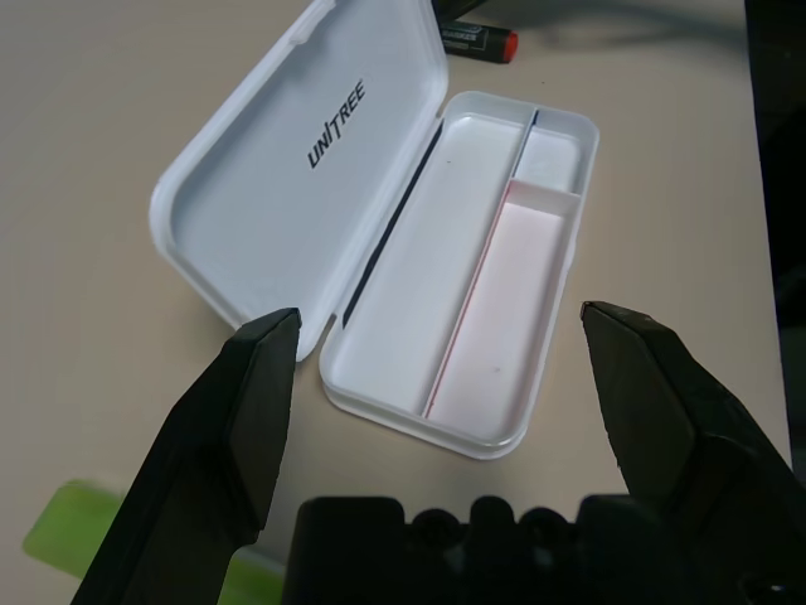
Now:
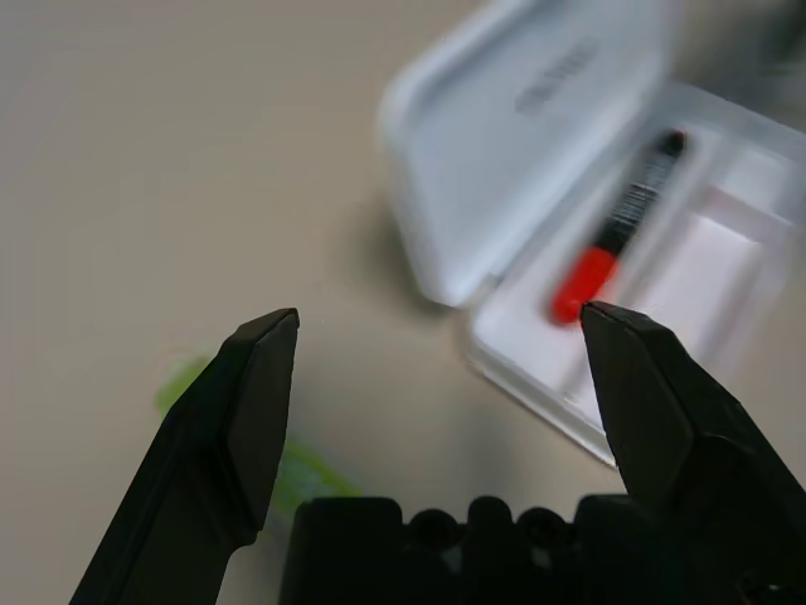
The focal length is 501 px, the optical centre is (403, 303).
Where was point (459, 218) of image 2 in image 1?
[272, 284]
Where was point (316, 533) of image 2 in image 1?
on the gripper
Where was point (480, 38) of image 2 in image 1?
[232, 120]
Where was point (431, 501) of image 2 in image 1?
hidden
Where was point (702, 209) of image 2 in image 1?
[510, 203]
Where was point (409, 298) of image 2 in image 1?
hidden
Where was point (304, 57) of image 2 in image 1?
[102, 145]
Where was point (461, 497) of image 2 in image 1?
hidden
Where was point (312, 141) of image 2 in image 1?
[129, 231]
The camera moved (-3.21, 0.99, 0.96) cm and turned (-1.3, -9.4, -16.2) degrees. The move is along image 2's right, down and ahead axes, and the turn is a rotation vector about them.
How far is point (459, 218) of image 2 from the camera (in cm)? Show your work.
Match in image 1: (272, 284)
Lens distortion: small
Corrected for the turn = (272, 284) rotated by (1.3, 9.4, 16.2) degrees = (367, 250)
Disparity in x = 367 - 459 = -92 px
Pixels from centre = 367 - 403 = -36 px
Depth = (focal length * move right - pixels from centre * move ahead) / disparity = (501 * (-3.21) - (-36) * 0.96) / (-92) = (-1608.21 - (-34.56)) / (-92) = -1573.65 / (-92) = 17.1 cm
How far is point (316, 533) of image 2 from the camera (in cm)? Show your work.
Match in image 1: it moves with the camera, so can't triangulate
Depth by eye ≈ 6.1 cm
